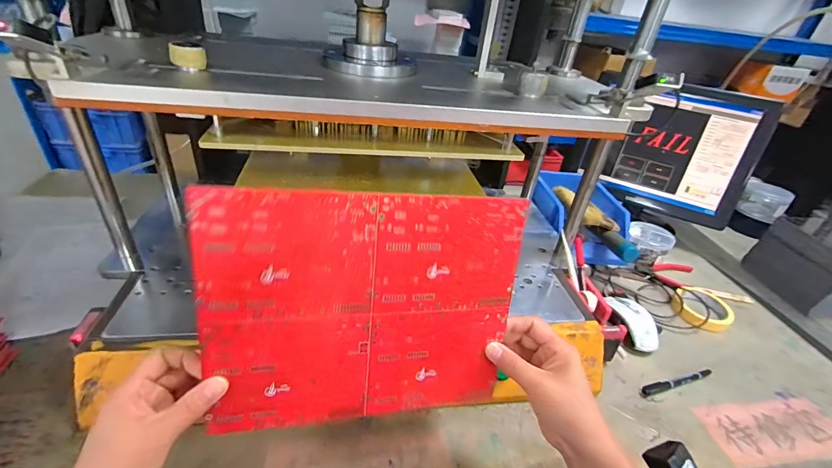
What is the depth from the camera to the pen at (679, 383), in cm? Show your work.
Edges: (639, 393), (712, 371)
Physical size across the view ~ 11.4 cm
Apparent size = sqrt((712 - 639)**2 + (393 - 371)**2) = 76 px
Focal length ~ 380 px
Distance from the camera = focal length * physical size / apparent size = 380 * 11.4 / 76 = 57.0 cm
